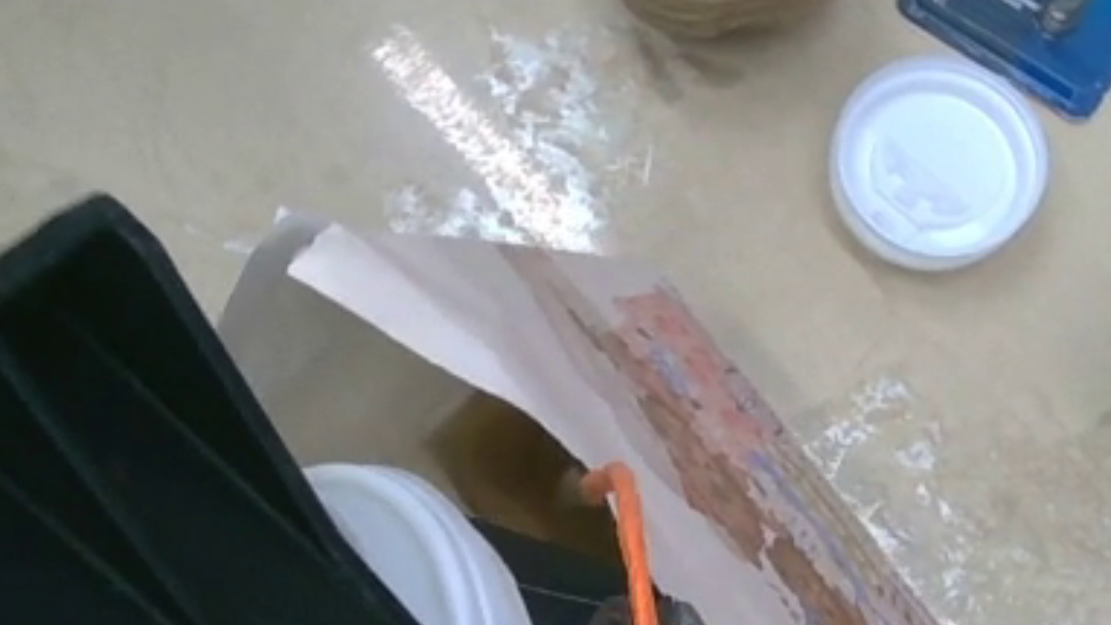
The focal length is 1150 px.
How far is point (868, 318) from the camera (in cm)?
51.2
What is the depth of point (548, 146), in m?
0.522
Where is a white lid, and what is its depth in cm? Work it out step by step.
Pixel: (937, 155)
Endpoints: (860, 87), (1011, 237)
Span in the image = sqrt((1011 - 860)^2 + (237 - 87)^2) = 213 px
True span ≈ 9.3 cm
Depth = focal length * true span / span in the image = 1150 * 9.3 / 213 = 50.2 cm
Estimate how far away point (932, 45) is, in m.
0.522
